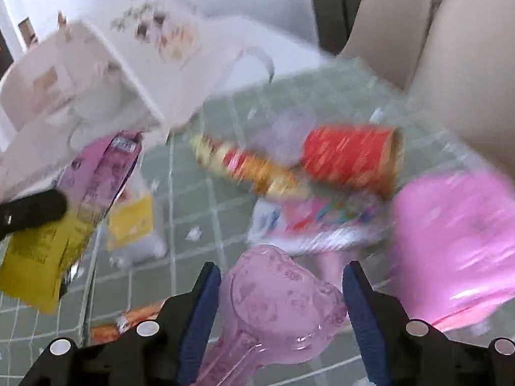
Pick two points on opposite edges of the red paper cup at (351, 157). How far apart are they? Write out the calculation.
True size ≈ 5.7 cm
Opposite edges: (346, 187), (358, 125)
Size in pixels = sqrt((358 - 346)^2 + (187 - 125)^2) = 63 px
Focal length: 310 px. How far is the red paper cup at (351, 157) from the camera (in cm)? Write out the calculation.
Distance = focal length * true size / size in pixels = 310 * 5.7 / 63 = 28.0 cm
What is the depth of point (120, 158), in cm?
16.5
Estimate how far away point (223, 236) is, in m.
0.290
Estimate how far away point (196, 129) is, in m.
0.437
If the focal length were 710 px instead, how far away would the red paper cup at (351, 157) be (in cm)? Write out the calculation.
Distance = focal length * true size / size in pixels = 710 * 5.7 / 63 = 64.2 cm
